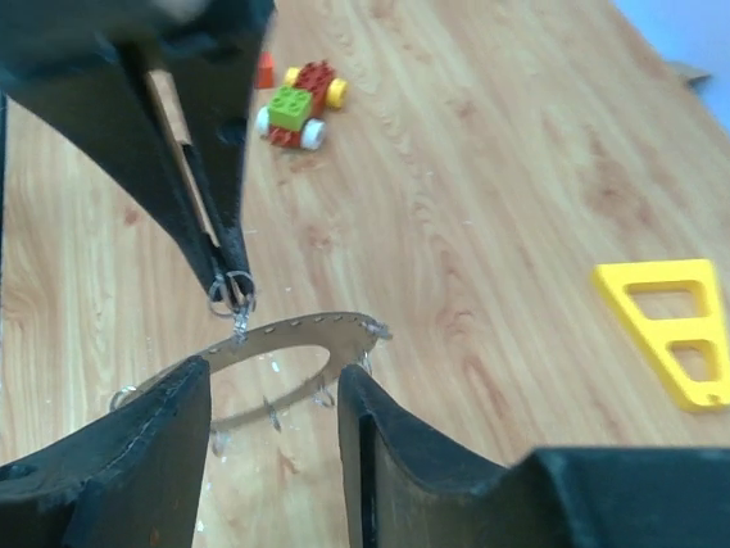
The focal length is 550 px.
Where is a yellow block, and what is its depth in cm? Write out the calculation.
Location: (657, 276)
Opposite edges: (652, 263), (680, 406)
Apparent size = √((680 − 652)² + (406 − 263)²) = 146 px
True size ≈ 11.9 cm
Distance from the camera = focal length × true size ÷ apparent size = 550 × 11.9 ÷ 146 = 44.8 cm
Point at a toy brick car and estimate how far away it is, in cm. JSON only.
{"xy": [290, 125], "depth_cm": 51.1}
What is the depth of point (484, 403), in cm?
41.1
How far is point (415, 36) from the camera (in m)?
0.625
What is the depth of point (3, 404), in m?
0.414
